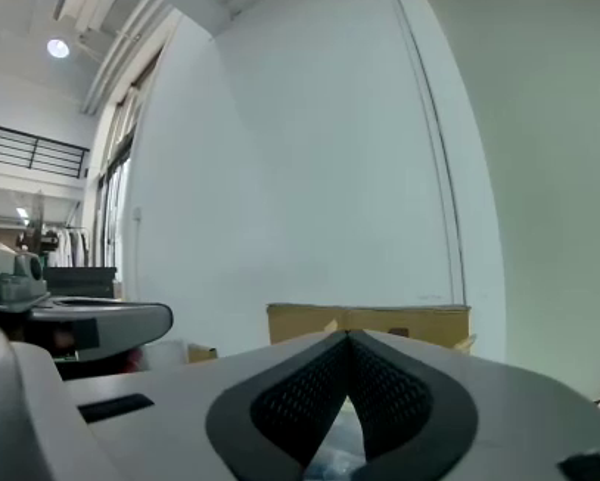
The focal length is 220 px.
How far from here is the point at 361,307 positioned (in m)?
0.597

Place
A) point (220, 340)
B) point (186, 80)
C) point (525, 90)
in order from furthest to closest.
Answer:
point (186, 80), point (220, 340), point (525, 90)

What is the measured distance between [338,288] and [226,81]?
1.112 metres

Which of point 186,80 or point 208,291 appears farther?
point 186,80

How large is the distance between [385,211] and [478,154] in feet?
0.930

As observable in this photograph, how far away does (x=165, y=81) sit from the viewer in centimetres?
149.9

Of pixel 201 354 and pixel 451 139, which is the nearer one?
pixel 451 139

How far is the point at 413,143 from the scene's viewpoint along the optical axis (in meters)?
0.512

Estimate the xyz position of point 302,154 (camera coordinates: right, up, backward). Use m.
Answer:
(0.002, 0.284, -0.713)

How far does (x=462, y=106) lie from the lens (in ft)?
1.337

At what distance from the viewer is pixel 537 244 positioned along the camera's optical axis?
41.5cm

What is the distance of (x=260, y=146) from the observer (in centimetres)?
82.1

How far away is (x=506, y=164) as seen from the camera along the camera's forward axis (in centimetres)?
46.0

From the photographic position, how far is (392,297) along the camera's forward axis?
0.551 metres

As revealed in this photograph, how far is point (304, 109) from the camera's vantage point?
71.4 centimetres

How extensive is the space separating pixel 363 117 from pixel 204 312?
1019 millimetres

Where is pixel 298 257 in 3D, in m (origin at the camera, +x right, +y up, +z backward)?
(-0.005, -0.054, -0.718)

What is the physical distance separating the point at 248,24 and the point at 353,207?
4.114 ft

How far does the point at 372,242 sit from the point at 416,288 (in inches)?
6.67

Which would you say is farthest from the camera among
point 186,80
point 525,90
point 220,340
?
point 186,80

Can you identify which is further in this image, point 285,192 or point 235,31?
point 235,31

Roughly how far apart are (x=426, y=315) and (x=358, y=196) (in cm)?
36.3

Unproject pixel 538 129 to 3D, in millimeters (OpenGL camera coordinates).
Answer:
(719, 339, -386)
